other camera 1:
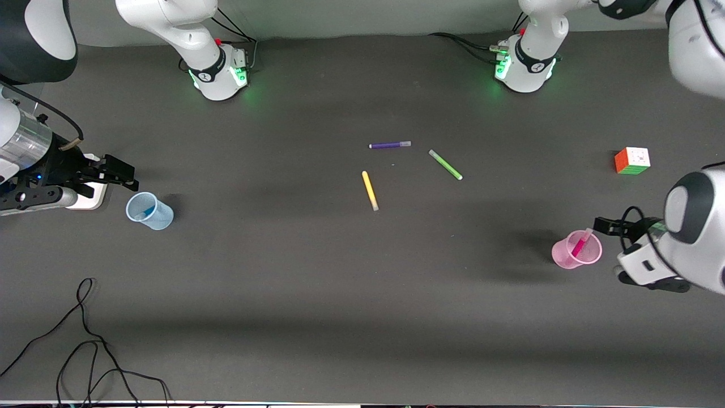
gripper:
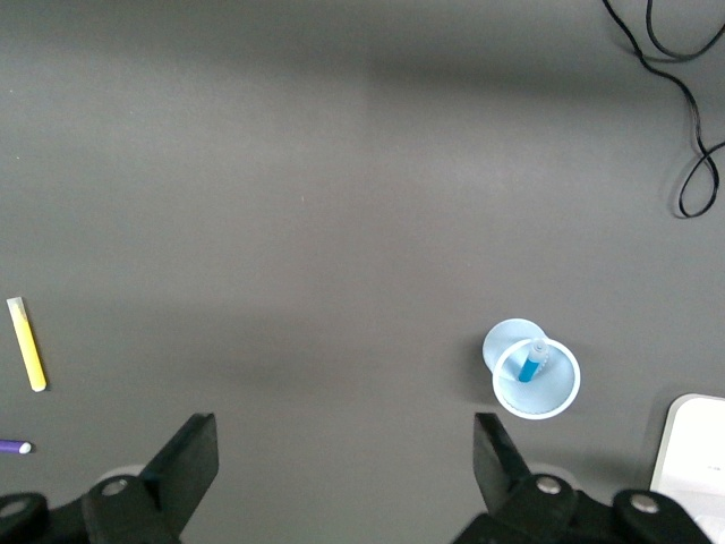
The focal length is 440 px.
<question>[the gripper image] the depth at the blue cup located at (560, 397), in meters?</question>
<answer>0.473</answer>
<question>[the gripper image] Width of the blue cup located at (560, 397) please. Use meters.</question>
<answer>0.122</answer>
